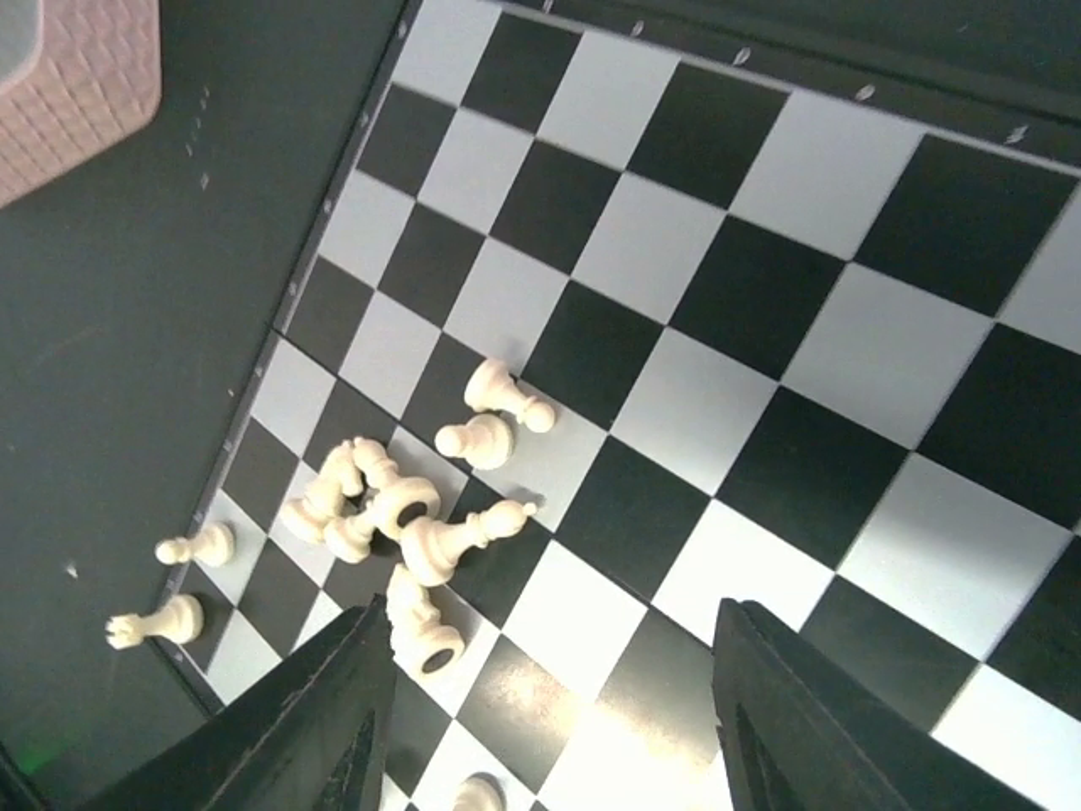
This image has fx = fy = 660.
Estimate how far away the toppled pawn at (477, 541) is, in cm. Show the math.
True span ≈ 3.1 cm
Endpoints: (405, 556), (517, 533)
Apparent span = √((517 − 405)² + (556 − 533)²) = 114 px
Distance = focal length × true span ÷ apparent span = 660 × 3.1 ÷ 114 = 17.9 cm
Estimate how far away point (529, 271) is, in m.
0.189
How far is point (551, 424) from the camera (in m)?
0.178
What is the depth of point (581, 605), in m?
0.175
